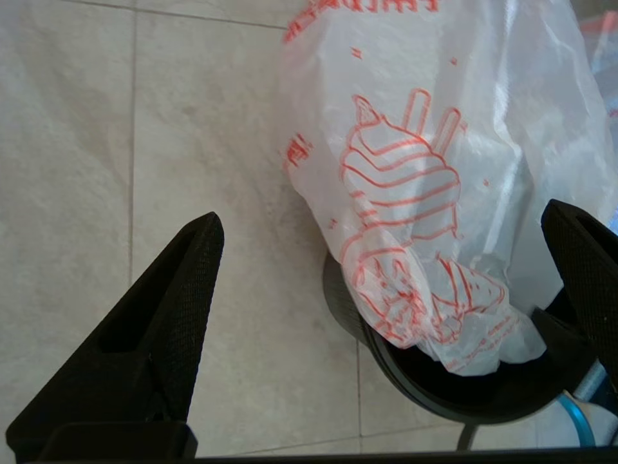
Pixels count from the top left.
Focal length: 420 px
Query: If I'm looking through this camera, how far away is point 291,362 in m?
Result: 0.598 m.
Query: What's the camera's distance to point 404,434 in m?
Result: 0.621 m.
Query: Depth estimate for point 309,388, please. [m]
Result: 0.600 m.
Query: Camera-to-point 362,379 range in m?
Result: 0.616 m.
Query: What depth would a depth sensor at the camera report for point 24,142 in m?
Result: 0.561 m.
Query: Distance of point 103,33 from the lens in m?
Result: 0.596 m.
